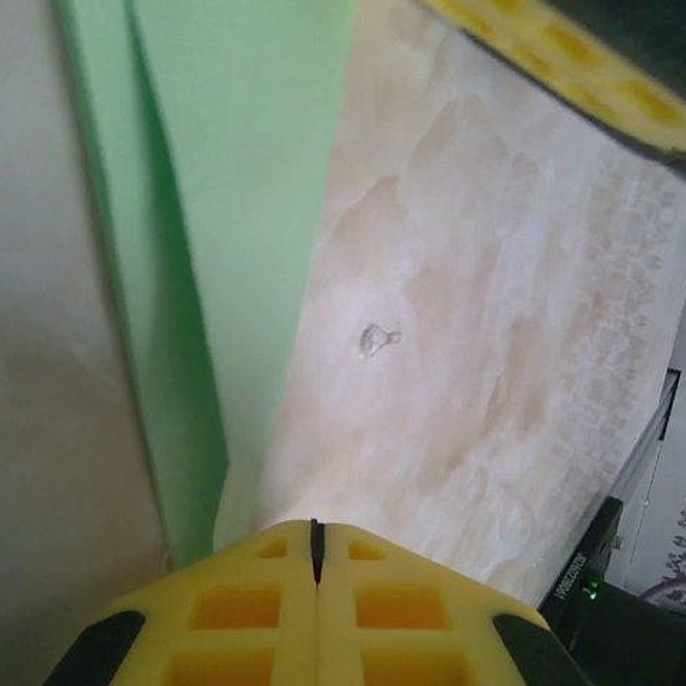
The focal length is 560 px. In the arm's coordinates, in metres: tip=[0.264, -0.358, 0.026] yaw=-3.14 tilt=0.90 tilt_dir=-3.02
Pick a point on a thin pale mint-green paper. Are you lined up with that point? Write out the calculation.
Thin pale mint-green paper: pixel (210, 99)
Going straight down, the gripper lands at: (270, 526)
Error right in the image ≈ -0.010 m
Error up in the image ≈ 0.070 m
Image right, in the arm's axes = (cos(yaw), sin(yaw)) = (cos(-3.14), sin(-3.14)) = (-1.000, -0.002)
Image up, in the arm's axes = (-sin(yaw), cos(yaw)) = (0.002, -1.000)
Move = error right × image right + error up × image up = -0.010 × (-1.000, -0.002) + 0.070 × (0.002, -1.000) = (0.010, -0.070) m
Goal = tip + move = (0.264, -0.358) + (0.010, -0.070) = (0.274, -0.428) m
Distance to move = √(0.010² + (-0.070)²) = 0.071 m
Lined up (within 0.02 m)? 0.071 ≥ 0.02, so no
